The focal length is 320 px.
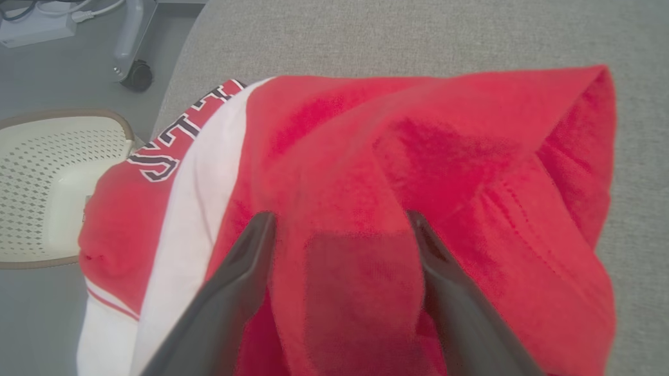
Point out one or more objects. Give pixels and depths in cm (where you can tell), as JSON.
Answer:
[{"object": "caster leg", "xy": [132, 28], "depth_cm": 61.4}, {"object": "cream perforated basket", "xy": [29, 189], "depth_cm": 57.2}, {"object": "garment", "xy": [460, 163]}]

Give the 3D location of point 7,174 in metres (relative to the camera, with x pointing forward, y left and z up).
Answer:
(0.545, 0.571, 0.024)

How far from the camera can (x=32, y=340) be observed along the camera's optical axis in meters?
0.537

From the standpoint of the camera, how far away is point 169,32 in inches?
26.16

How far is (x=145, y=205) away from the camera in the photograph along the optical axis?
6.81 inches

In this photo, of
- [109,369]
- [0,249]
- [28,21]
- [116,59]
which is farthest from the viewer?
[28,21]

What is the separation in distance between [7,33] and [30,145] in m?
0.421

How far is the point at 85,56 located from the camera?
684mm

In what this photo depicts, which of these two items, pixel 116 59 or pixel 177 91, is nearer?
pixel 177 91

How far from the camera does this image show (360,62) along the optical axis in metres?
0.225

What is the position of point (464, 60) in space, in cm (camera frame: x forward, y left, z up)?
(21.8, -9.2, 8.9)

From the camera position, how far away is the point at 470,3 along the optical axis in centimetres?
24.1

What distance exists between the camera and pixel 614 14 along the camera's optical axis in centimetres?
22.9

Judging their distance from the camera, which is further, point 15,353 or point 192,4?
point 192,4

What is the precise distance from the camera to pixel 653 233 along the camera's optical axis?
0.169m

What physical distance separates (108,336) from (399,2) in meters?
0.286

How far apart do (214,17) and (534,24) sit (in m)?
0.258

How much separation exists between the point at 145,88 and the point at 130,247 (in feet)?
1.985
